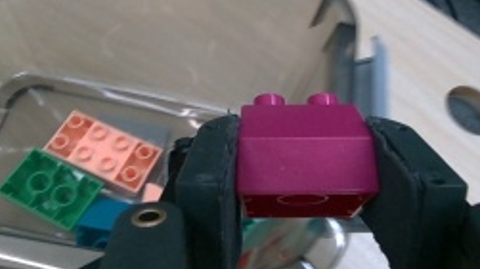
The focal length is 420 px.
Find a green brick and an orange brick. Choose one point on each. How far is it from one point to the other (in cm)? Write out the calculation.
Green brick: at (46, 186), depth ≈ 24.0 cm
Orange brick: at (88, 144), depth ≈ 25.7 cm
Difference across the image ≈ 2.9 cm
Depth difference = 25.7 − 24.0 = 1.7 cm
Total distance = √(difference across the image² + depth difference²) = √(2.9² + 1.7²) = 3.4 cm
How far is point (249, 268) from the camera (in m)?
0.141
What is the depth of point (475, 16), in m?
1.414
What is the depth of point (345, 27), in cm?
19.8
